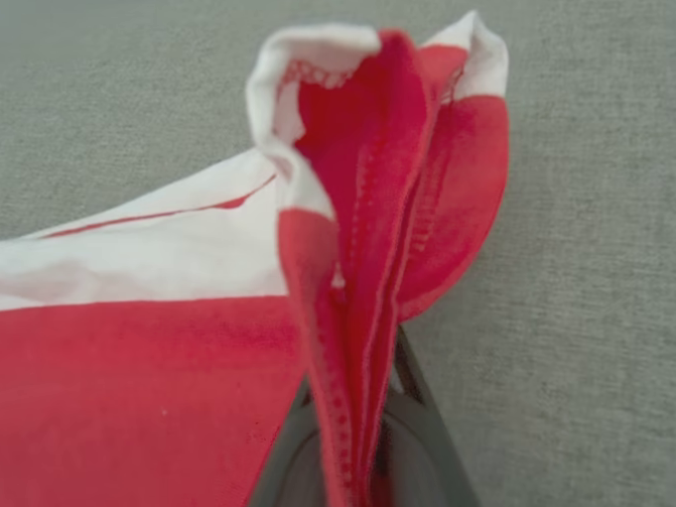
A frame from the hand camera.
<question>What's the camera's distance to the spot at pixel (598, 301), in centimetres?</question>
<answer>Roughly 11.9 centimetres.</answer>
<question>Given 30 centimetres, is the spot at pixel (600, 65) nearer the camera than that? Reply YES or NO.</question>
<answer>YES</answer>
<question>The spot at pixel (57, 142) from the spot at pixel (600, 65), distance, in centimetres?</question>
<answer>21.5 centimetres</answer>
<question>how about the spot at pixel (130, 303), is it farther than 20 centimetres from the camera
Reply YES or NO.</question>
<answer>NO</answer>
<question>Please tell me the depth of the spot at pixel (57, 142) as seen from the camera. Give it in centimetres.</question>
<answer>Somewhere near 22.2 centimetres.</answer>
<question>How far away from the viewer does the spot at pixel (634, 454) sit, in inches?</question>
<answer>4.0 inches or so.</answer>
